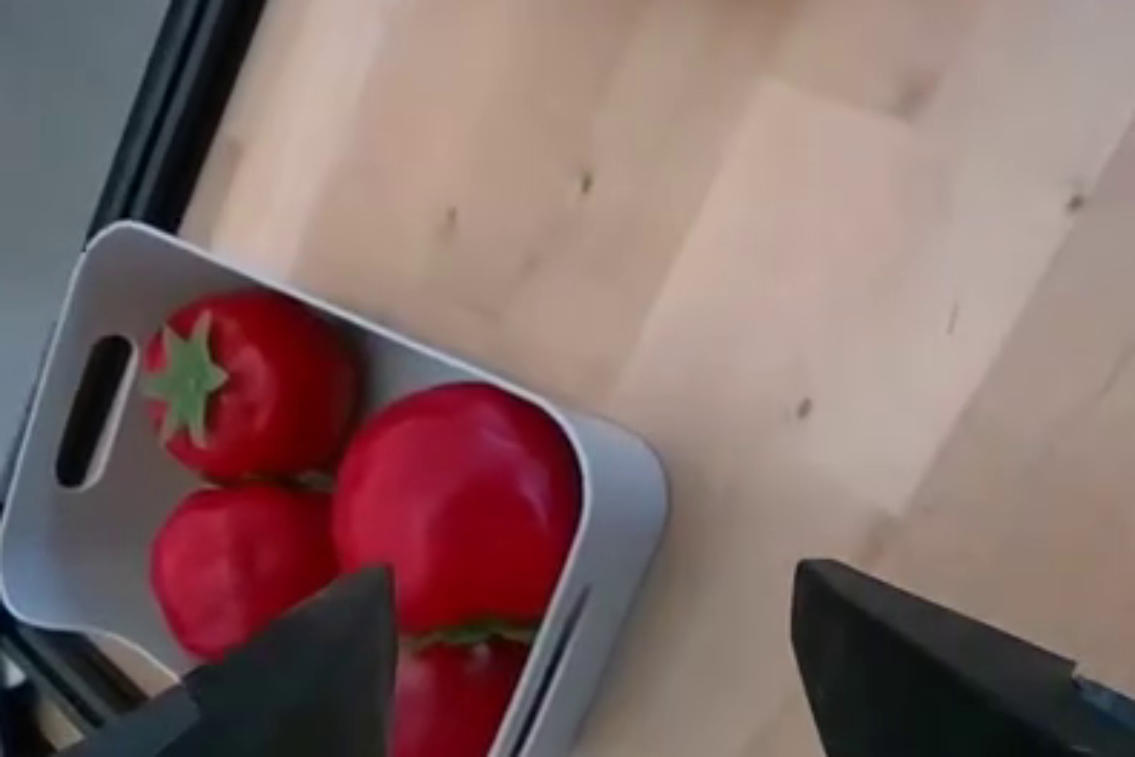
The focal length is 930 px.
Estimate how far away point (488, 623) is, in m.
0.221
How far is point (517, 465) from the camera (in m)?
0.214
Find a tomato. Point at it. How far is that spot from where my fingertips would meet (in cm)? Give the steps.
Where the fingertips would meet: pixel (592, 619), depth ≈ 11.0 cm
Tomato: pixel (247, 359), depth ≈ 28.9 cm
Forward = object depth - fingertip depth = 28.9 - 11.0 = 17.9 cm
Right of the fingertips ≈ -9.1 cm
Down from the fingertips ≈ -4.9 cm
Straight-line distance = √(forward² + right² + down²) = √(17.9² + (-9.1)² + (-4.9)²) = 20.7 cm
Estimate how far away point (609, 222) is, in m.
0.297
